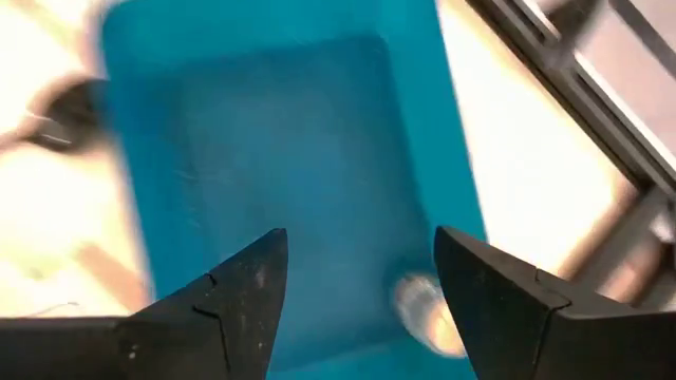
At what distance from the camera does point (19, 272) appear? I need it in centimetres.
23.7
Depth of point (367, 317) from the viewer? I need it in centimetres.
26.2
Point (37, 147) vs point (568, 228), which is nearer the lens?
point (37, 147)
